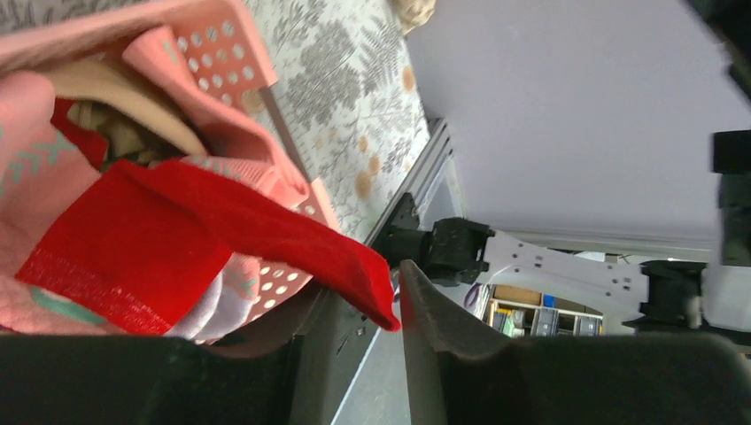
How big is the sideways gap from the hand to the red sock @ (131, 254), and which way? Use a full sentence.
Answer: Compared with the fingertips, the red sock @ (131, 254) sits off to the side by 0.120 meters to the left.
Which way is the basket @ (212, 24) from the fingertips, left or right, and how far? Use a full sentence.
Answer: The TCP must translate sideways to align with the basket, by 0.108 meters to the left.
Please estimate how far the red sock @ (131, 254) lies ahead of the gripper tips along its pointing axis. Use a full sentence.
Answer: The axial distance from the jaws to the red sock @ (131, 254) is 0.024 meters.
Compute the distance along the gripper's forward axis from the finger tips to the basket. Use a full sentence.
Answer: To be level with the basket, the gripper must still advance 0.177 meters.
